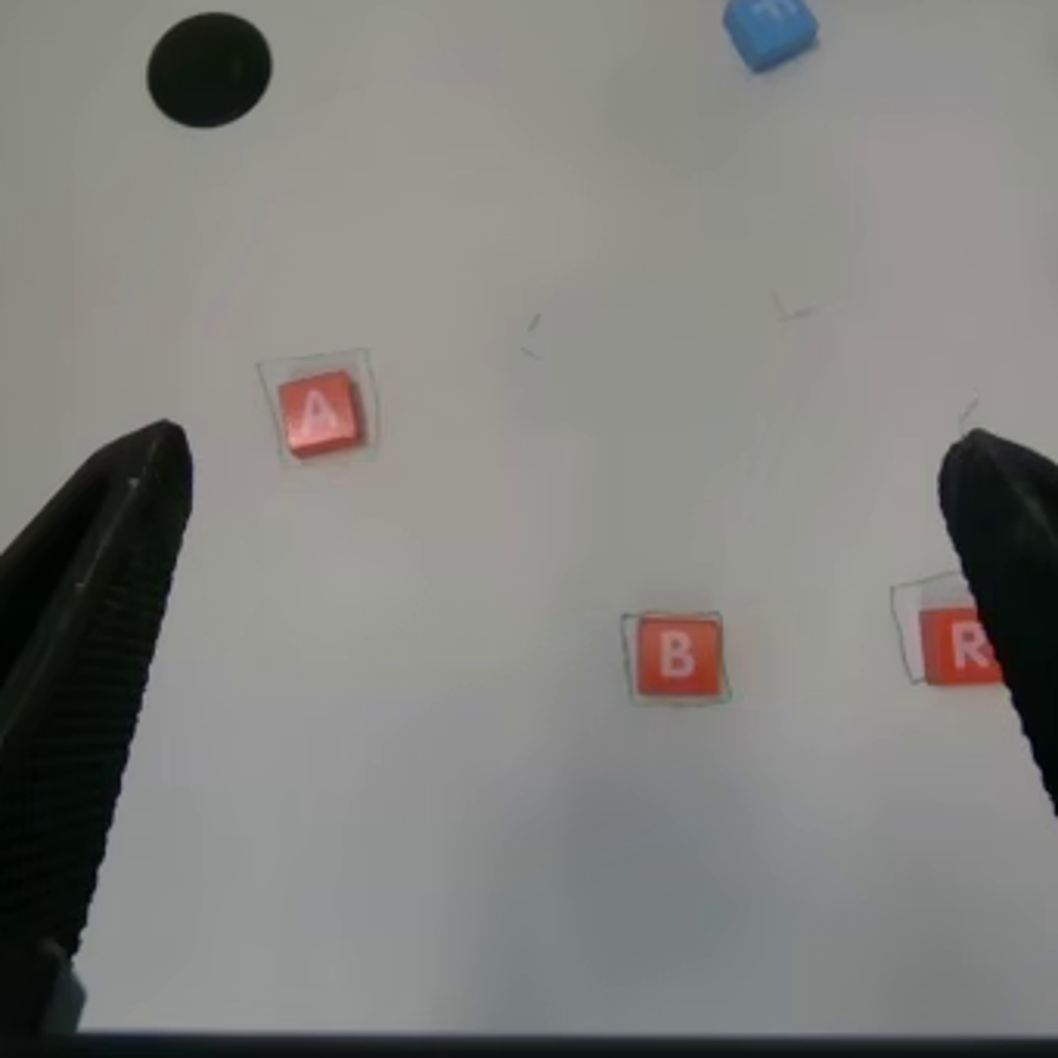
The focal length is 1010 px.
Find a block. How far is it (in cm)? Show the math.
Pixel: (771, 23)
Edges: (733, 41), (805, 5)
Span in pixels = sqrt((805 - 733)^2 + (41 - 5)^2) = 80 px
Physical span ≈ 3.4 cm
Distance = focal length * physical span / span in pixels = 1010 * 3.4 / 80 = 42.9 cm
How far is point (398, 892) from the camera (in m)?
0.396
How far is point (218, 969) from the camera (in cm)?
39.5
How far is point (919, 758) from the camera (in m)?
0.394
